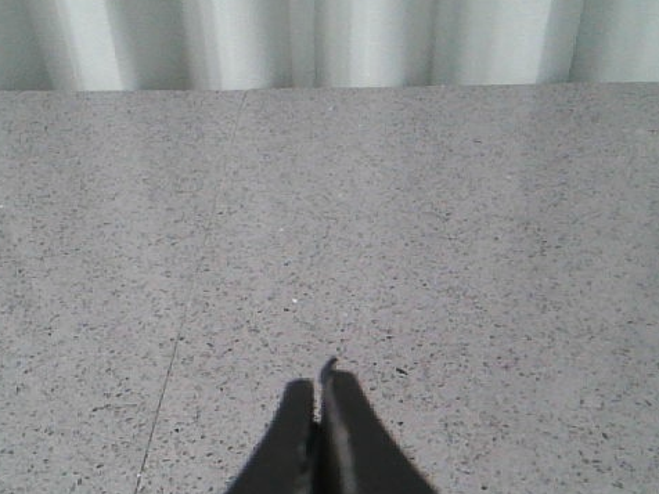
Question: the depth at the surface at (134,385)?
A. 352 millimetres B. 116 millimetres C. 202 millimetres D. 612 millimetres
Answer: A

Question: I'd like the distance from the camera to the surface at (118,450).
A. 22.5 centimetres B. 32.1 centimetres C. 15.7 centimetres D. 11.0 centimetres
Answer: B

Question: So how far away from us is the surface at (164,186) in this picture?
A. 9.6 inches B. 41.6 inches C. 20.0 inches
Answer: C

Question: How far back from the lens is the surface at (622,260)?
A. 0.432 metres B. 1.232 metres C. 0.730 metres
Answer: A

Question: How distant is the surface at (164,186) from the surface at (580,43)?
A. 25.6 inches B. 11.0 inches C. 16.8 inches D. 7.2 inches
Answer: C

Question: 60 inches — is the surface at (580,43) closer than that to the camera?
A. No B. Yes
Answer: B

